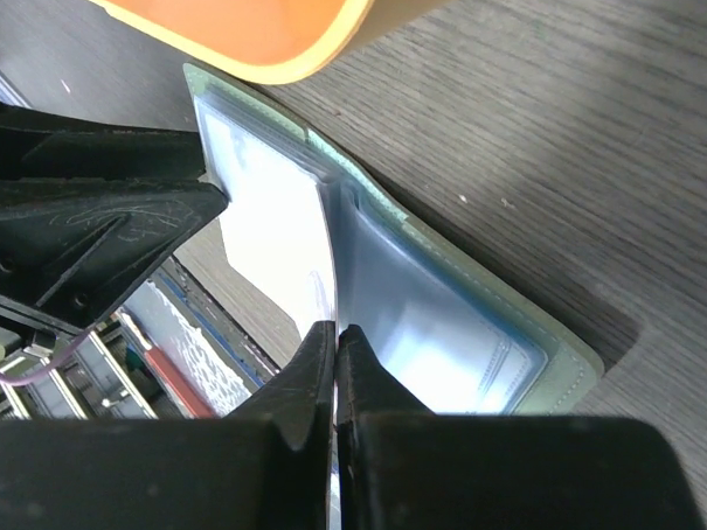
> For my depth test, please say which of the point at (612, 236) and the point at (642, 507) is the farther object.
The point at (612, 236).
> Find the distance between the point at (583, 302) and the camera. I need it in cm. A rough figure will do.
11 cm.
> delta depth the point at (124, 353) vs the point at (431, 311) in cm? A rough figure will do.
420 cm.
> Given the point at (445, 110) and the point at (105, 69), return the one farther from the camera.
The point at (105, 69).
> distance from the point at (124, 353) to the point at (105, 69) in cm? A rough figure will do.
456 cm.
